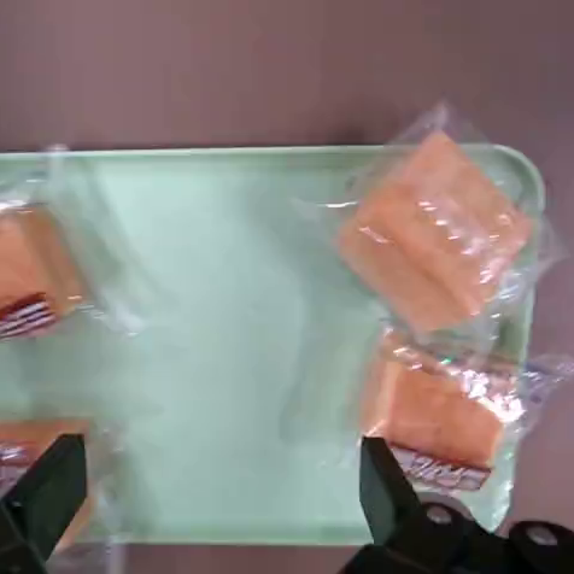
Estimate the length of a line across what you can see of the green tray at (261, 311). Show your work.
True span ≈ 26.8 cm
Edge pixels: (163, 542), (169, 150)
Span in pixels = √((169 - 163)² + (542 - 150)²) = 392 px
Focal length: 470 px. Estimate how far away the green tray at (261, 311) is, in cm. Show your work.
Distance = focal length × true span / span in pixels = 470 × 26.8 / 392 = 32.1 cm
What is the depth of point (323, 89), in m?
0.270
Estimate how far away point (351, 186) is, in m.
0.278
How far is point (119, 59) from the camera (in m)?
0.272
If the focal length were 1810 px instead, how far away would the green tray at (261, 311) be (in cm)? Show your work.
Distance = focal length × true span / span in pixels = 1810 × 26.8 / 392 = 123.7 cm
